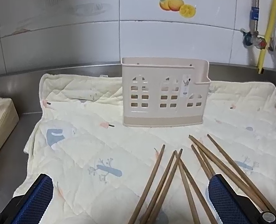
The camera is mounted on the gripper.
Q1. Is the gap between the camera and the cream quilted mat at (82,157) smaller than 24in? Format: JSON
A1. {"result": true}

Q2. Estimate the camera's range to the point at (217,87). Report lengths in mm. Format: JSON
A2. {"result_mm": 528}

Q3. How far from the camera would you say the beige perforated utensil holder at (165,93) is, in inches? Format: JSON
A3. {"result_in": 15.6}

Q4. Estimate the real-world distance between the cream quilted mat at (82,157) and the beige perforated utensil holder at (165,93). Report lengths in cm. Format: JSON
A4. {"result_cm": 20.8}

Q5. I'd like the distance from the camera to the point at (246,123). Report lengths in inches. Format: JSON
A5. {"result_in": 17.9}

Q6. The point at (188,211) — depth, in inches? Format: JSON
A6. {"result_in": 9.8}

